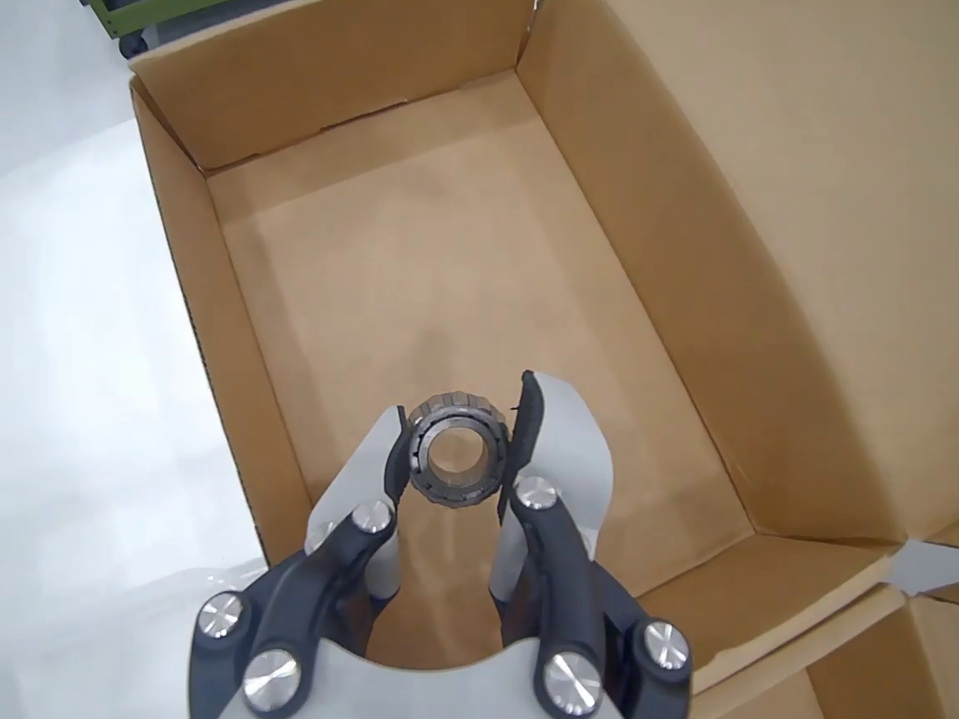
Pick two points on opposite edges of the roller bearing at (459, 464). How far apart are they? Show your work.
Actual size ≈ 3.5 cm
Edges: (458, 392), (461, 507)
Size in pixels = √((461 − 458)² + (507 − 392)²) = 115 px
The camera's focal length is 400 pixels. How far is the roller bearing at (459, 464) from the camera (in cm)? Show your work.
Distance = focal length × actual size / size in pixels = 400 × 3.5 / 115 = 12.2 cm
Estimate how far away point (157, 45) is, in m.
0.966
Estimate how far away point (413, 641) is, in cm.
18.1
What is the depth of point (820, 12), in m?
0.145
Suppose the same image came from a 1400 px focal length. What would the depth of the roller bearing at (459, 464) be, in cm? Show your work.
Distance = focal length × actual size / size in pixels = 1400 × 3.5 / 115 = 42.6 cm
